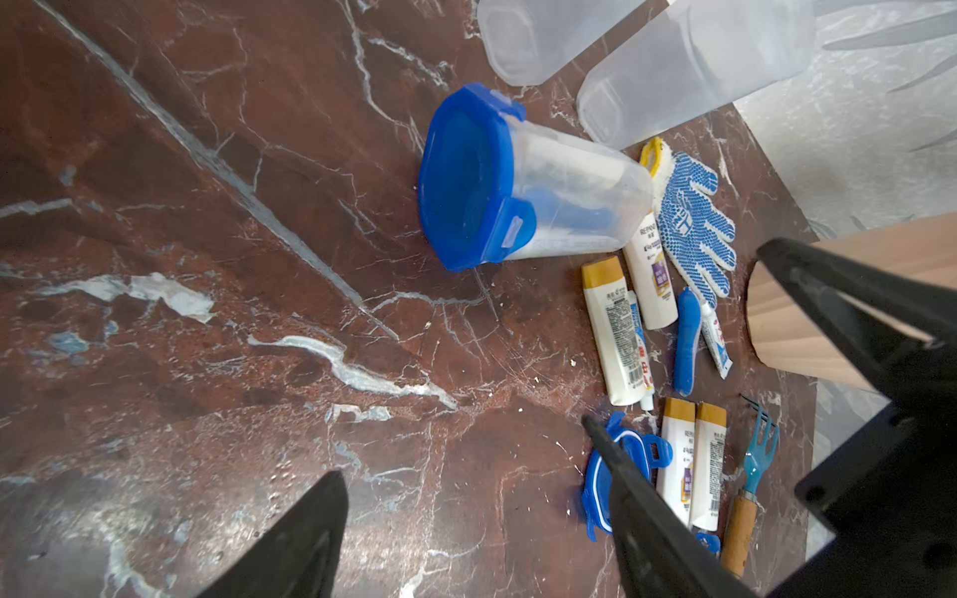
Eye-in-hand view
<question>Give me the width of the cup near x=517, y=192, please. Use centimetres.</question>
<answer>7.8 cm wide.</answer>
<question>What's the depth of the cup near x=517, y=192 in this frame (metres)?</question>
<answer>Maybe 0.159 m.</answer>
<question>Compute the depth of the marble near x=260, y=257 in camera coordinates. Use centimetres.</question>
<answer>Approximately 17.3 cm.</answer>
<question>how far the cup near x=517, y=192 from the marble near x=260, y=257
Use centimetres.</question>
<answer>Estimated: 13.4 cm.</answer>
